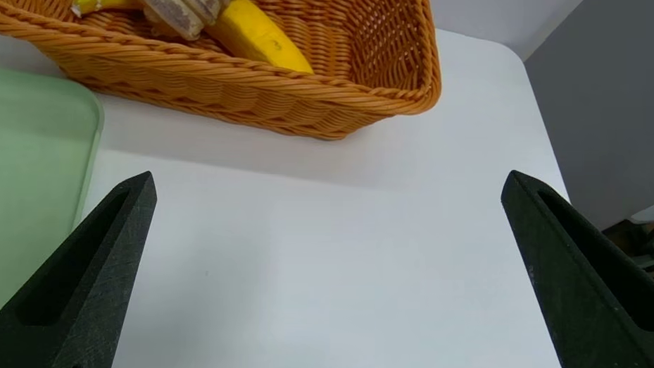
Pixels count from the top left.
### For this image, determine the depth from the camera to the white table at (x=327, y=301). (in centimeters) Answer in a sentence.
The camera depth at the white table at (x=327, y=301) is 30.4 centimetres.

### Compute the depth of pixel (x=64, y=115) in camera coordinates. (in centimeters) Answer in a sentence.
From where the picture was taken, pixel (x=64, y=115) is about 30.7 centimetres away.

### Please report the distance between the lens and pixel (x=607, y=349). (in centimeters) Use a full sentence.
The distance from the camera to pixel (x=607, y=349) comes out to 8.1 centimetres.

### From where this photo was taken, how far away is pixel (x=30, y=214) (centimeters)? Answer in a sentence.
The estimated depth of pixel (x=30, y=214) from the camera is 26.6 centimetres.

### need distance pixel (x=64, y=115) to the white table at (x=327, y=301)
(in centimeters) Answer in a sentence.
In the real scene, pixel (x=64, y=115) and the white table at (x=327, y=301) are separated by 22.3 centimetres, point to point.

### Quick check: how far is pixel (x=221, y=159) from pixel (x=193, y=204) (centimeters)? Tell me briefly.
The distance from pixel (x=221, y=159) to pixel (x=193, y=204) is 4.3 centimetres.

